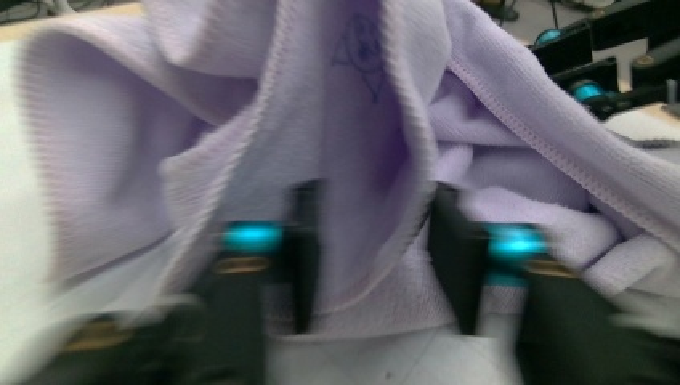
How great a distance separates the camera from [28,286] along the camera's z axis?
0.122 metres

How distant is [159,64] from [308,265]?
0.072 metres

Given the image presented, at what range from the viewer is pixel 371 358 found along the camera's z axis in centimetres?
12.1

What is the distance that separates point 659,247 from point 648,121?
20.7 cm

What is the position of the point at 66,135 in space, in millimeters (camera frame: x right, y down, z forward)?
(-79, -16, 100)

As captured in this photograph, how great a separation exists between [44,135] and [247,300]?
0.083 m

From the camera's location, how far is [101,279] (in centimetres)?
12.7

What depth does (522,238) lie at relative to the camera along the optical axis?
7.2 centimetres

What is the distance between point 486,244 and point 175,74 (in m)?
0.095

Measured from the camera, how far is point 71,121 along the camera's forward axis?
10.2 centimetres

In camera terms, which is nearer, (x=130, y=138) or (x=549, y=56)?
(x=130, y=138)

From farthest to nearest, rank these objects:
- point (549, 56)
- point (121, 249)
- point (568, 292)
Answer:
point (549, 56) → point (121, 249) → point (568, 292)

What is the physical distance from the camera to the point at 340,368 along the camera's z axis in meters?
0.118

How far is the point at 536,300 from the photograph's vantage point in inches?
2.47

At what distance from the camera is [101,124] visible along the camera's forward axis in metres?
0.117

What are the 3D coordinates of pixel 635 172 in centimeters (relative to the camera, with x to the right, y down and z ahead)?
(9.9, -0.6, 11.5)

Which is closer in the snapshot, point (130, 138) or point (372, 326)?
point (372, 326)
